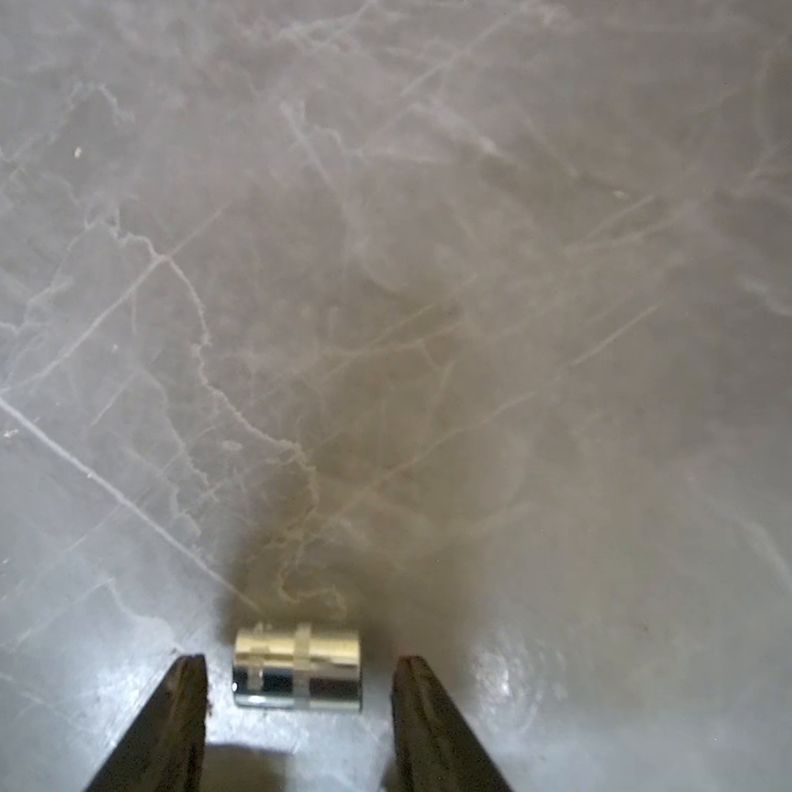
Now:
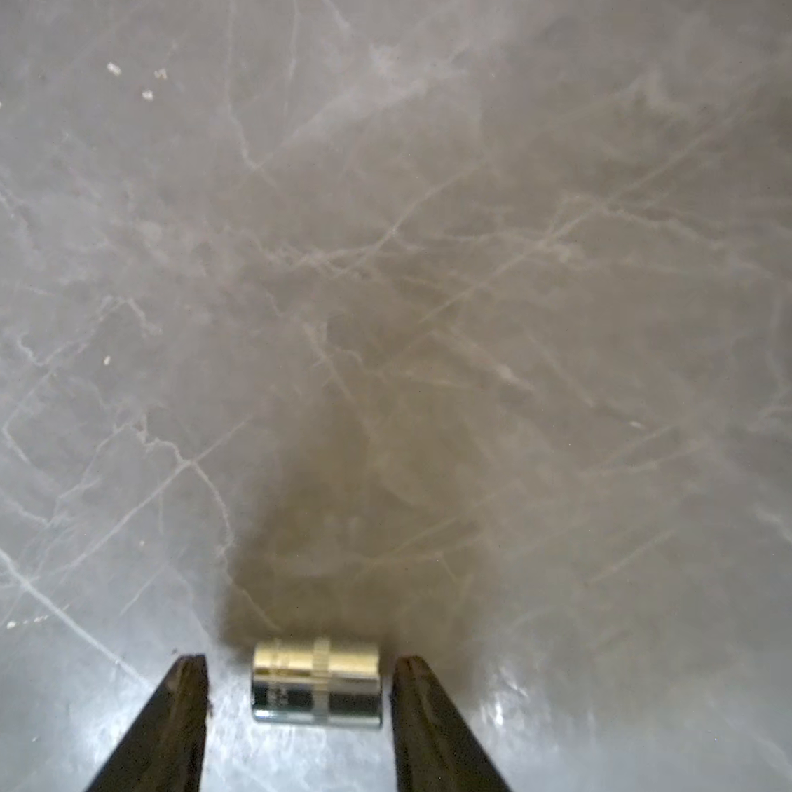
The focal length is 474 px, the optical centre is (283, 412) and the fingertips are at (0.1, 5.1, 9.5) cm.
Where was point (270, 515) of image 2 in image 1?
[247, 309]
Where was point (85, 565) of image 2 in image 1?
[56, 373]
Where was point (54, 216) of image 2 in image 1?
out of view
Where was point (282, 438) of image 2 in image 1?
[259, 226]
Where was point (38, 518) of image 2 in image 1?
[8, 325]
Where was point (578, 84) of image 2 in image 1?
out of view
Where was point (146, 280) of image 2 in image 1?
[118, 64]
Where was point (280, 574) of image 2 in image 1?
[257, 371]
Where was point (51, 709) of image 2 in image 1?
[21, 529]
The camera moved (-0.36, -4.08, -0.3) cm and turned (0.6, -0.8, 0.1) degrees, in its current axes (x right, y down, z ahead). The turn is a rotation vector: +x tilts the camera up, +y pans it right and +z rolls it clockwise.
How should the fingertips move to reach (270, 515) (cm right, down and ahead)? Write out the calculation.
In image 1: (247, 309)
Lens distortion: small
With the camera's turn undone = (247, 309) rotated by (-0.6, 0.8, -0.1) degrees = (254, 314)
Shift in y = 314 - 515 = -201 px
Pixels from centre = 314 - 412 = -98 px
Depth = (focal length × move down - pixels from centre × move ahead) / shift = (474 × (-4.08) - (-98) × (-0.3)) / (-201) = (-1933.92 - 29.4) / (-201) = -1963.32 / (-201) = 9.8 cm
Right of the camera = (x - centre x) × depth / focal length = (270 - 283) × 9.8 / 474 = -0.3 cm
Down from the camera = (y - centre y) × depth / focal length = (515 - 412) × 9.8 / 474 = 2.1 cm
Offset = (right, down, depth) - fingertips = (-0.3, 2.1, 9.8) - (0.1, 5.1, 9.5) = (-0.4, -3.0, 0.3) cm
Between the fingers? no
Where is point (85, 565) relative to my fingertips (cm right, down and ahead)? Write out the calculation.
In image 1: (56, 373)
Lens distortion: small
With the camera's turn undone = (56, 373) rotated by (-0.6, 0.8, -0.1) degrees = (64, 379)
Shift in y = 379 - 565 = -186 px
Pixels from centre = 379 - 412 = -33 px
Depth = (focal length × move down - pixels from centre × move ahead) / shift = (474 × (-4.08) - (-33) × (-0.3)) / (-186) = (-1933.92 - 9.9) / (-186) = -1943.82 / (-186) = 10.5 cm
Right of the camera ≈ -4.4 cm
Down from the camera ≈ 3.2 cm
Offset = (right, down, depth) - fingertips = (-4.4, 3.2, 10.5) - (0.1, 5.1, 9.5) = (-4.5, -1.9, 1.0) cm
Between the fingers? no
